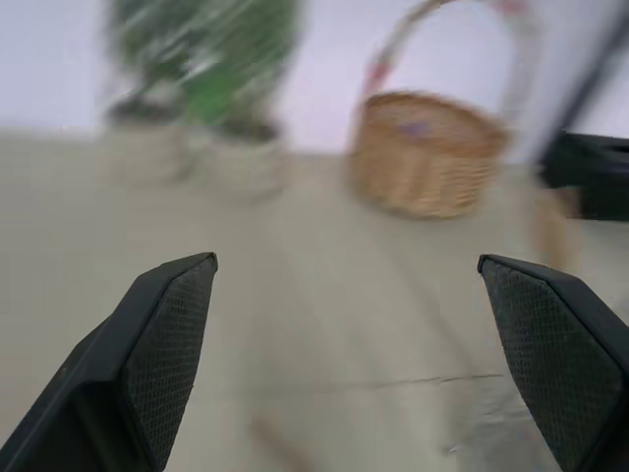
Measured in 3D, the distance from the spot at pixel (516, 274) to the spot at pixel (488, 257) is 0.015 metres.
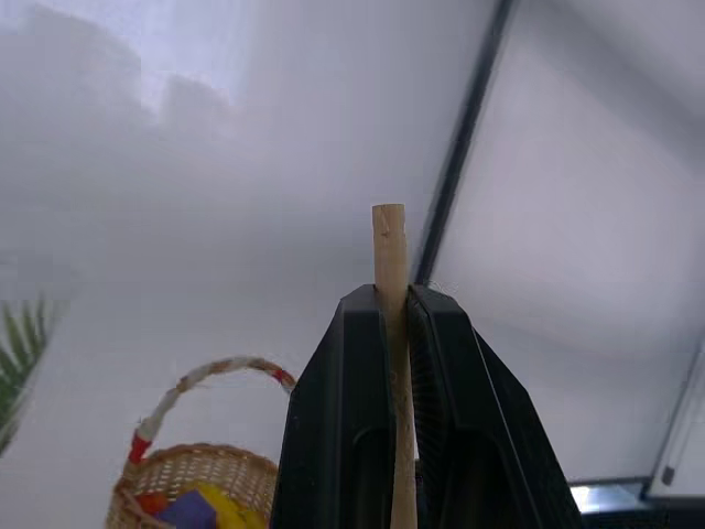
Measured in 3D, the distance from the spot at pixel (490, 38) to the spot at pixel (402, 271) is 0.854 metres.
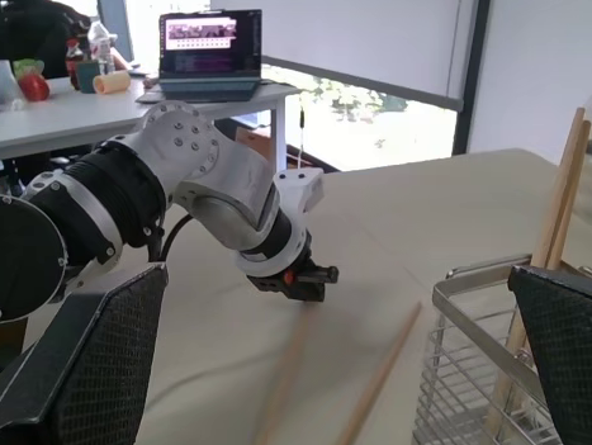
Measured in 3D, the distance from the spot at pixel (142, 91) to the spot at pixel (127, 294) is 1.575 metres.
